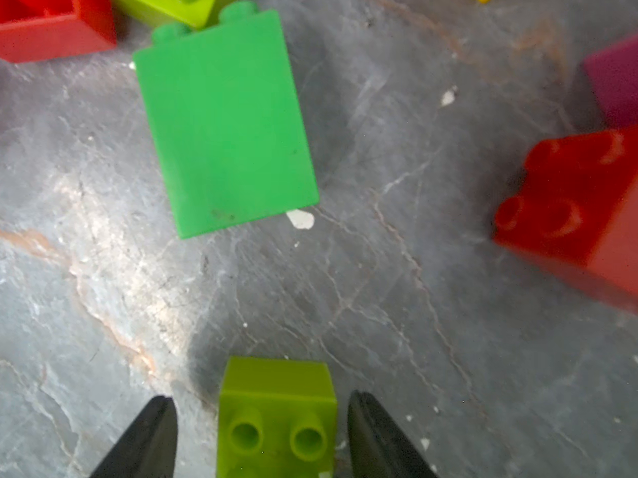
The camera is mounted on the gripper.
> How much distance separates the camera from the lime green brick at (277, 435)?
approximately 9.3 centimeters
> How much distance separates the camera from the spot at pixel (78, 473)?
approximately 10.8 centimeters
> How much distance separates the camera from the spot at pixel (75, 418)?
approximately 10.5 centimeters
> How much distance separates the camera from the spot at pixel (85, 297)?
approximately 9.9 centimeters
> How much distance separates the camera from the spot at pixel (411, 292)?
approximately 11.3 centimeters
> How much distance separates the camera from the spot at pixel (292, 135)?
approximately 7.0 centimeters
